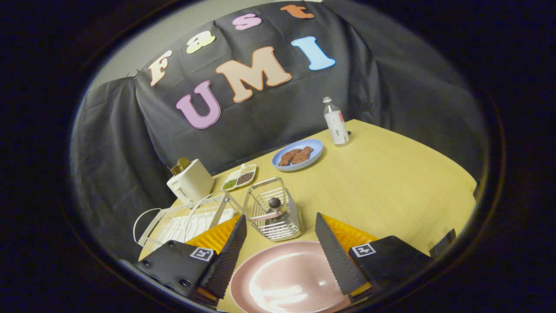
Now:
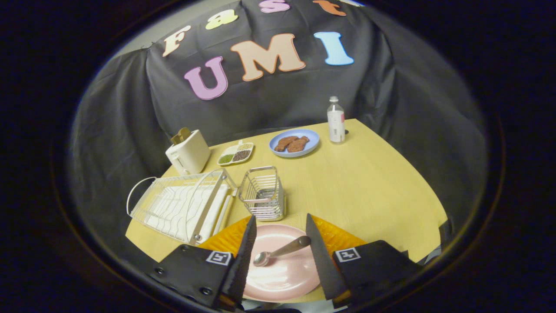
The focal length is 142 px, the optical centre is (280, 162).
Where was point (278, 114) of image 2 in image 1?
[276, 131]
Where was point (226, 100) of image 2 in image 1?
[221, 126]
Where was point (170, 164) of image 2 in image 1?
[175, 197]
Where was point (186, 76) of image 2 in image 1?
[178, 106]
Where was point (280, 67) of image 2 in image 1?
[268, 82]
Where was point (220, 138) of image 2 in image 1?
[222, 167]
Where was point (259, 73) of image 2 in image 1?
[249, 92]
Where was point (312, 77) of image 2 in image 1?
[301, 86]
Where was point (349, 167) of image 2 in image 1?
[363, 165]
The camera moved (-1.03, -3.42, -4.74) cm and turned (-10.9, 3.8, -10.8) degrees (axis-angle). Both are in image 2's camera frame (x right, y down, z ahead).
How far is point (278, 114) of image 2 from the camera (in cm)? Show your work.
Same point in image 1: (276, 131)
Lens distortion: too large to triangulate
Depth ≈ 82.2 cm
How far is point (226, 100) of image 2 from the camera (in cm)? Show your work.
Same point in image 1: (221, 126)
Lens distortion: too large to triangulate
Depth ≈ 77.0 cm
